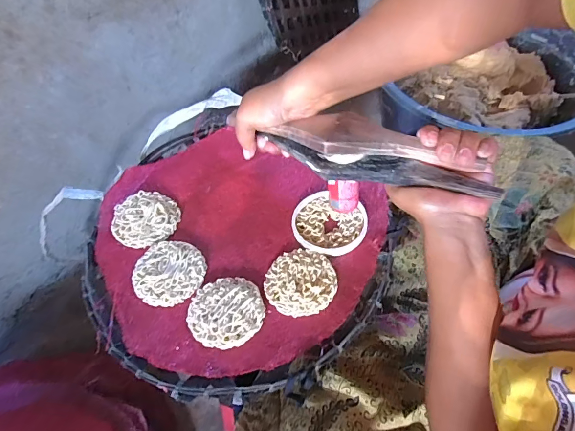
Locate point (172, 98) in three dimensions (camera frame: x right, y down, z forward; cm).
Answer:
(-21.5, -22.1, 70.5)

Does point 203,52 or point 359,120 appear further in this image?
point 203,52

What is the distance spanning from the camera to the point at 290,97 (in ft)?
1.186

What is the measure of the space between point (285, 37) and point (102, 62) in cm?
40.2

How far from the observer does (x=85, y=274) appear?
0.420 m

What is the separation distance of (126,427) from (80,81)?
48.1 centimetres

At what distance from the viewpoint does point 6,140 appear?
49.0 centimetres

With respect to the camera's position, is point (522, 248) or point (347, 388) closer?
point (347, 388)

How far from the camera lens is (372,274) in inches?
15.81

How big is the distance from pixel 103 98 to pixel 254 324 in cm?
43.6

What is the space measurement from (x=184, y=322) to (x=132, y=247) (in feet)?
0.387

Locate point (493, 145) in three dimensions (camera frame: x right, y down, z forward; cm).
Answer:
(18.0, -6.1, 31.2)

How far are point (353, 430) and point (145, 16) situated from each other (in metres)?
0.640

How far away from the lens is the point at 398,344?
387 mm

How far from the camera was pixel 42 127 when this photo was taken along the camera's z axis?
1.724ft

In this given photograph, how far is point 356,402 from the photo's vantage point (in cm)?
34.3

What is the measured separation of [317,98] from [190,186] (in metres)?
0.214

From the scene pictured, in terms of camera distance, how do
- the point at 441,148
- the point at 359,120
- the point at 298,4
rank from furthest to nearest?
the point at 298,4 > the point at 359,120 > the point at 441,148

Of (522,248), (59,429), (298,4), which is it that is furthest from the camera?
(298,4)

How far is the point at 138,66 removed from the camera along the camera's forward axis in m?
0.618

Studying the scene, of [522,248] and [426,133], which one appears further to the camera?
[522,248]

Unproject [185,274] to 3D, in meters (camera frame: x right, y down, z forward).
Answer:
(-0.111, 0.065, 0.410)

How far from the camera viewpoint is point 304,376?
339mm
